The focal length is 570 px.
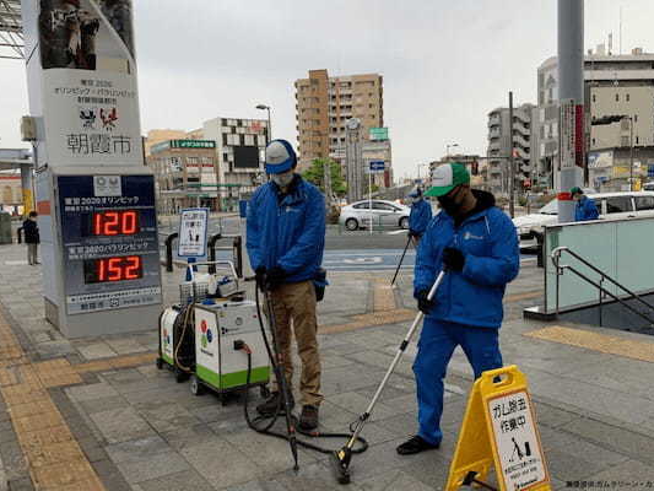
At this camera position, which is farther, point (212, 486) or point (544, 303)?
point (544, 303)

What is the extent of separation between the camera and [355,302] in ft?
30.7

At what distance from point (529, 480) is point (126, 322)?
19.3ft

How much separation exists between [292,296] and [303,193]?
74 cm

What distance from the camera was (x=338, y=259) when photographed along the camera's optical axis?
16.3 metres

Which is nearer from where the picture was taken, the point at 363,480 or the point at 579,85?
the point at 363,480

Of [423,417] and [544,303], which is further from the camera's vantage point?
[544,303]

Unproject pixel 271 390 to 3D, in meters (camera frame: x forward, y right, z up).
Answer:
(4.86, -0.47, -1.23)

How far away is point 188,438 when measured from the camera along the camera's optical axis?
159 inches

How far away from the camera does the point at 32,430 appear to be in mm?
4263

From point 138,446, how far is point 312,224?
6.42 ft

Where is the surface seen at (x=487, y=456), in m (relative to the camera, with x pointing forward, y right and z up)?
(3.16, 0.88, -1.16)

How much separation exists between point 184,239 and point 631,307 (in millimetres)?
7304

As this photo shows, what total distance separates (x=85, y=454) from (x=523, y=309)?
6.15 m

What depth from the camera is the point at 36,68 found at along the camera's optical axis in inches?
290

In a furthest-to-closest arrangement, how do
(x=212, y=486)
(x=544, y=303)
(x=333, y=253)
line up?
(x=333, y=253) → (x=544, y=303) → (x=212, y=486)

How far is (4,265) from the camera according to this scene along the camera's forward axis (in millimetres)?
17090

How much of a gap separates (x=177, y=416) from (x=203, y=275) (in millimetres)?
1608

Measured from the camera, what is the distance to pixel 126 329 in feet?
24.8

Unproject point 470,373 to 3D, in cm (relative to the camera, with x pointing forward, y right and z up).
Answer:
(540, 135, -120)

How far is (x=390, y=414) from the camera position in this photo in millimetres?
4420

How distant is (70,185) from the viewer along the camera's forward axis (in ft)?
23.1

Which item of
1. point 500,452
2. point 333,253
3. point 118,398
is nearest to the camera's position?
point 500,452
